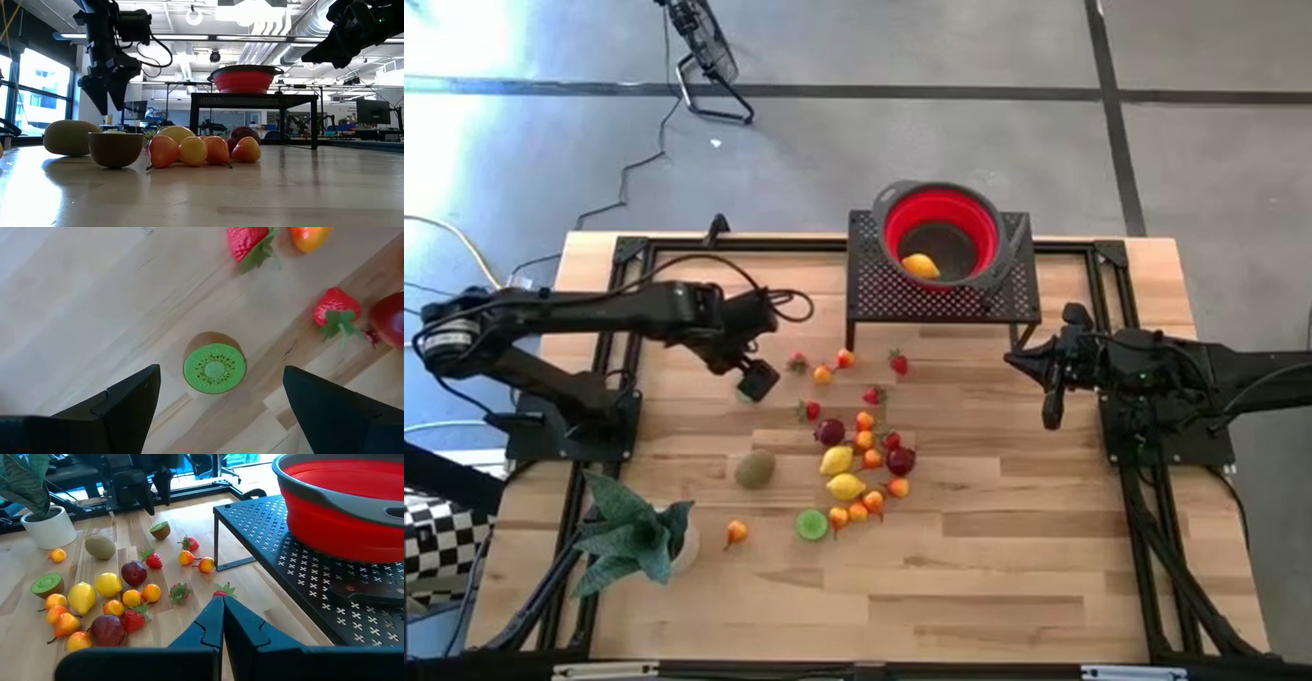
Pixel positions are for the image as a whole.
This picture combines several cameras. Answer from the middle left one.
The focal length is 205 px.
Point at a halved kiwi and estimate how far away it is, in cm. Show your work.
Pixel: (214, 369)
Endpoints: (184, 363), (245, 363)
Apparent size = 245 - 184 = 61 px
True size ≈ 4.7 cm
Depth = focal length * true size / apparent size = 205 * 4.7 / 61 = 15.8 cm
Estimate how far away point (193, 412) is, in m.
0.197
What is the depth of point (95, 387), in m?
0.183
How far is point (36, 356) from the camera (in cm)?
17.3
